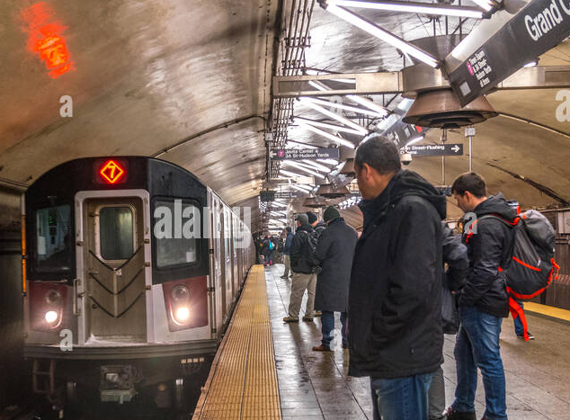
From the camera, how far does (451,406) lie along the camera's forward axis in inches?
231

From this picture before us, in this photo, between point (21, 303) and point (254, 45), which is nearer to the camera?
point (254, 45)

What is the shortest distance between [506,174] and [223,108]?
7444 millimetres

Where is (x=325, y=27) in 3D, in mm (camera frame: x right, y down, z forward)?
(518, -2486, 10336)

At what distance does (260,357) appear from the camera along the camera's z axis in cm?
953

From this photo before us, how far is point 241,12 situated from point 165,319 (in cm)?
368

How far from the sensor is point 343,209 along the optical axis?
33619 mm

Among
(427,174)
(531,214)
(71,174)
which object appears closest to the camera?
(531,214)

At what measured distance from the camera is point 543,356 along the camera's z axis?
30.5 feet

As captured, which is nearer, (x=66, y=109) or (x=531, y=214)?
(x=531, y=214)

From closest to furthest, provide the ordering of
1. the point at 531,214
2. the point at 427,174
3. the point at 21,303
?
the point at 531,214, the point at 21,303, the point at 427,174

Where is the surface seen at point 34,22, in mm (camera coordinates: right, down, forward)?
(-2173, -1621, 6247)

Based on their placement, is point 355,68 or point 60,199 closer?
point 60,199

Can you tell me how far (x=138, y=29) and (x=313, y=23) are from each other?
10.6 ft

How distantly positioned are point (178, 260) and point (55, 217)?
5.26ft

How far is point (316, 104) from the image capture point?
1433cm

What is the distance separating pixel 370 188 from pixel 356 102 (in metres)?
10.9

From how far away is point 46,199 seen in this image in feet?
28.6

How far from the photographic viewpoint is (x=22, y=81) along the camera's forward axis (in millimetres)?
7365

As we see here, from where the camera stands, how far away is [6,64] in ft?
22.2

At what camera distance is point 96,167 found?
8.60 m

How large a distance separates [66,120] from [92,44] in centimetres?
246

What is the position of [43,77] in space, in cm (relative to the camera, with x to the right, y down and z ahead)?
(-255, -140, 758)
